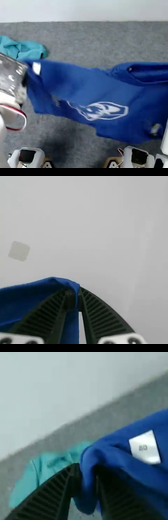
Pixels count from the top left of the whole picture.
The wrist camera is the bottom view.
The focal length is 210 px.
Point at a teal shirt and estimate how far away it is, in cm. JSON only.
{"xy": [48, 467], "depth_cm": 43.9}
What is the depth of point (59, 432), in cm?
58.7
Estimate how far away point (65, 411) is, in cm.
56.6
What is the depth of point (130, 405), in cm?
54.3
